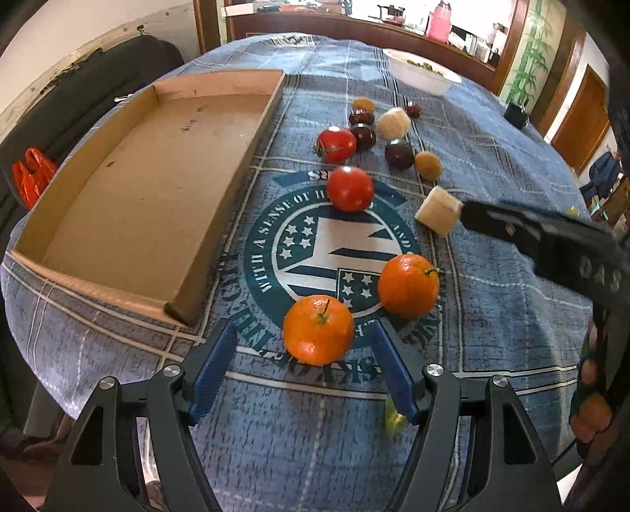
How far apart are the shallow cardboard tray at column 138, row 189 and the glossy round orange at column 318, row 330 in real space, point to point?
(1) 0.32 metres (2) 0.19 metres
(2) 0.19 metres
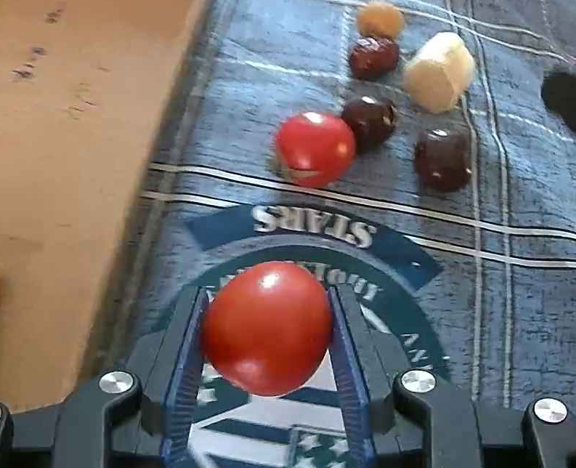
How far apart are the point at column 42, row 386 and the cardboard tray at column 114, row 156 in real space, point to point?
(1) 0.19 metres (2) 0.35 metres (3) 0.10 metres
(3) 0.10 metres
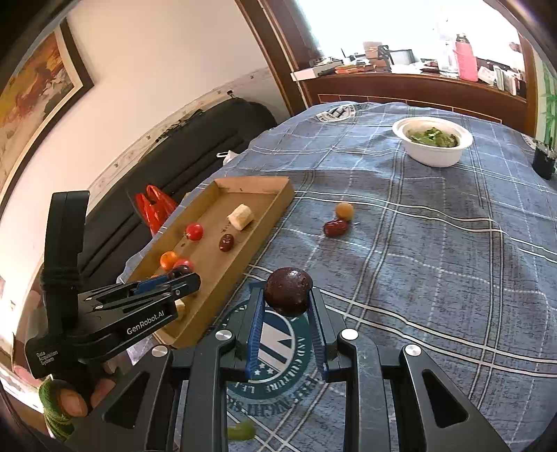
How far apart are the point at column 255, row 240 and the blue plaid cloth at column 418, row 278 in real space, point to point?
(1) 0.11 metres (2) 0.39 metres (3) 0.06 metres (4) 0.21 metres
(4) 0.21 metres
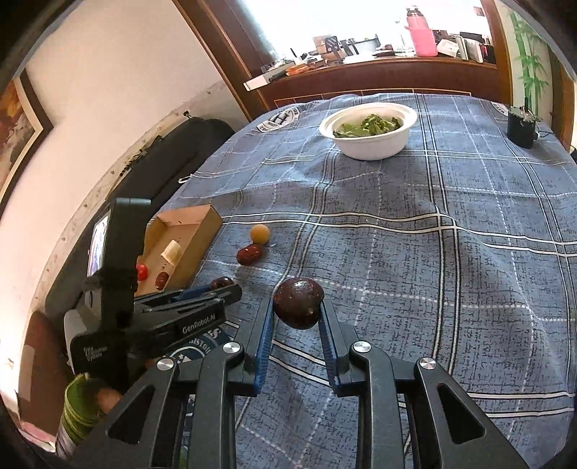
How far apart are the point at column 185, row 78 and the point at column 386, row 403 in real space, point to point?
(1) 3.85 metres (2) 1.84 metres
(2) 1.84 metres
